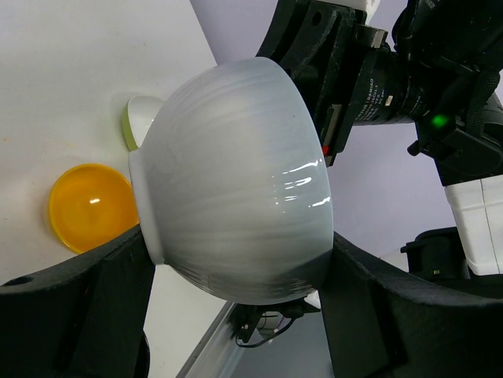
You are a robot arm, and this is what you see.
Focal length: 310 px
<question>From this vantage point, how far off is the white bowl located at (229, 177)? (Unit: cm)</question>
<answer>9.8 cm</answer>
